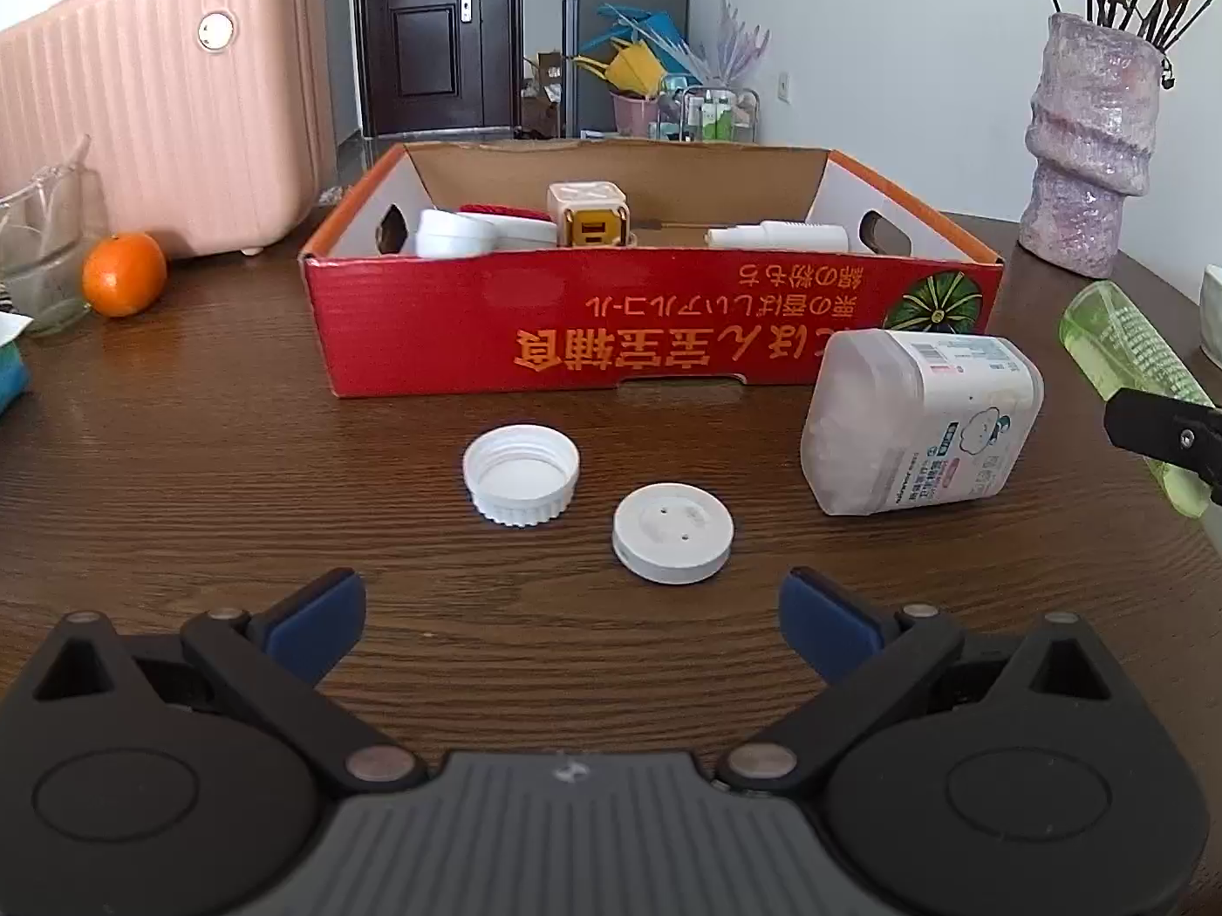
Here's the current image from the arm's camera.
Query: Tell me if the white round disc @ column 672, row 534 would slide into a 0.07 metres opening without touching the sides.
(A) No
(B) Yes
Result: (B)
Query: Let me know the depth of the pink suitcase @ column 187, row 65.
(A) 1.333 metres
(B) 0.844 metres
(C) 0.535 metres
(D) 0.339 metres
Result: (D)
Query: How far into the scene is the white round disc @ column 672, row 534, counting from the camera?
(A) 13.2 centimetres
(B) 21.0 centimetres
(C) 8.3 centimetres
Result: (B)
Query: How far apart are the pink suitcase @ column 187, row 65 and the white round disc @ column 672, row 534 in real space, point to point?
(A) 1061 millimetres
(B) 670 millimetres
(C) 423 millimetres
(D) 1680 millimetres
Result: (C)
